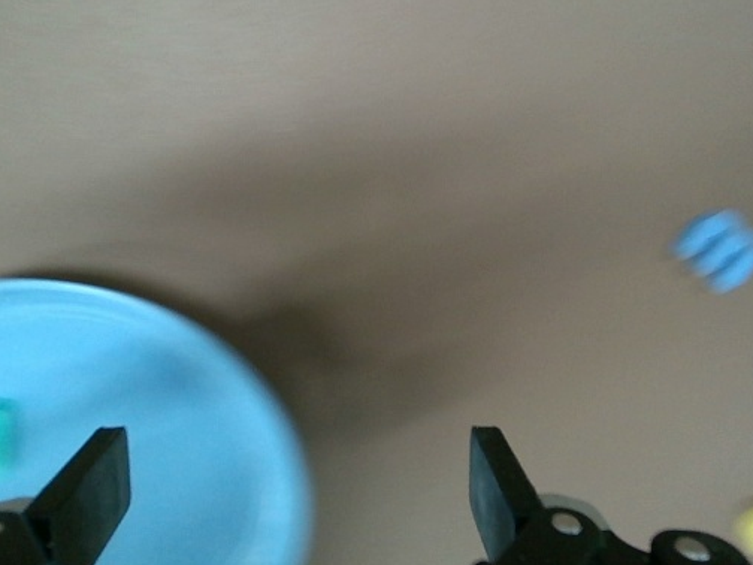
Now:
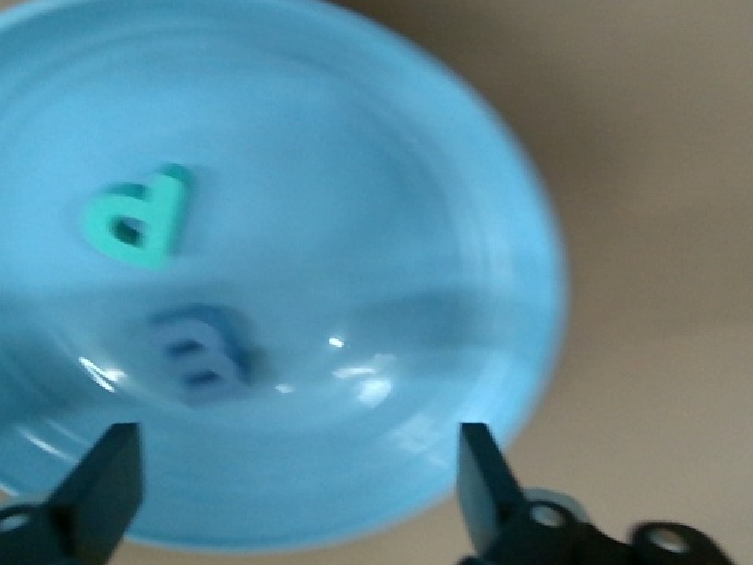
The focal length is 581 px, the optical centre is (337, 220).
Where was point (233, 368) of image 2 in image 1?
hidden
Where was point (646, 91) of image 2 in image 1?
[328, 268]
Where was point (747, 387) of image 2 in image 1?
[524, 456]
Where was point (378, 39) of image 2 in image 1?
[105, 295]
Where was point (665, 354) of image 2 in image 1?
[444, 447]
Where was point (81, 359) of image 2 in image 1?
out of view
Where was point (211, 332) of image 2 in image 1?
hidden
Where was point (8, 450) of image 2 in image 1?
out of view
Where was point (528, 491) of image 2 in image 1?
on the gripper
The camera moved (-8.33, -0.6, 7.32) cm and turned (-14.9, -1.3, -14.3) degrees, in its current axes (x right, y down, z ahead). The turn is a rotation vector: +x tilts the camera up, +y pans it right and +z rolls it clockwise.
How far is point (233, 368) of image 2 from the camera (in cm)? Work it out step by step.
Same point in image 1: hidden, so can't triangulate
Depth by eye ≈ 18.9 cm
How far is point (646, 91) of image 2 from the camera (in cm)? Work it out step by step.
Same point in image 1: (328, 268)
Lens distortion: small
Without the rotation = (328, 268) rotated by (14.9, 1.3, 14.3) degrees = (348, 115)
Disparity in x = 348 − 646 = -298 px
Pixels from centre = 348 − 337 = 11 px
Depth = (focal length × move right − pixels from centre × move ahead) / disparity = (581 × (-8.33) − 11 × 7.32) / (-298) = (-4839.73 − 80.52) / (-298) = -4920.25 / (-298) = 16.5 cm
